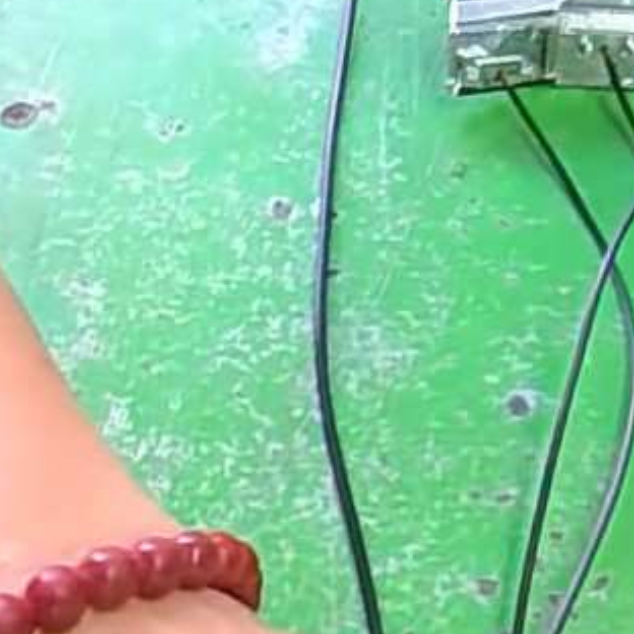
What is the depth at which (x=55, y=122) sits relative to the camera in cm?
30.5

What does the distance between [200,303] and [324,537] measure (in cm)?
6.5

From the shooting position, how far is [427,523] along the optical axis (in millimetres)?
234

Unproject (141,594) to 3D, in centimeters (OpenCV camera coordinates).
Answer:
(-2.4, 3.8, 16.2)

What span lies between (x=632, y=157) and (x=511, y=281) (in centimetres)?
5.2

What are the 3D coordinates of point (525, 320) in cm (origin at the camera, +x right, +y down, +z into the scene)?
(4.7, 0.1, 25.8)

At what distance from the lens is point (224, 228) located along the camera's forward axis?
11.06 inches

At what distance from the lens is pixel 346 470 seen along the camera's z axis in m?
0.242

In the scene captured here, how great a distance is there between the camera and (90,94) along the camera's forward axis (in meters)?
0.311

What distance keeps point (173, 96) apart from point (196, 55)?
0.018m

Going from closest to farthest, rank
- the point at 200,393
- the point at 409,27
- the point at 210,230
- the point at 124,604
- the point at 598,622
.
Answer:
the point at 124,604 → the point at 598,622 → the point at 200,393 → the point at 210,230 → the point at 409,27

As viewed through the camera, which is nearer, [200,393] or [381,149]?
[200,393]

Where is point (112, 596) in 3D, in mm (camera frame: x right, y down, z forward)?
(-27, 37, 158)

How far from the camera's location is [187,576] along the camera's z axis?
167mm

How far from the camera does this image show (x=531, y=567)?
8.93 inches

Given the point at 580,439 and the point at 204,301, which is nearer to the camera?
the point at 580,439

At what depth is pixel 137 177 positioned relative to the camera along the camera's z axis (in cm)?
29.3

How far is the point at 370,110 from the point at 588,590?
13.6 cm

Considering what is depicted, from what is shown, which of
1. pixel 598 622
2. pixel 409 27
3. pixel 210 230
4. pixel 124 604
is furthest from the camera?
pixel 409 27

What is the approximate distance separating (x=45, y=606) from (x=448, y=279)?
0.140 metres

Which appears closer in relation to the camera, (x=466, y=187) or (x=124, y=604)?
(x=124, y=604)

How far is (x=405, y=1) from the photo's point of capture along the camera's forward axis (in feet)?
1.060

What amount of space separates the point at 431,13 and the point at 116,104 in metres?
0.090
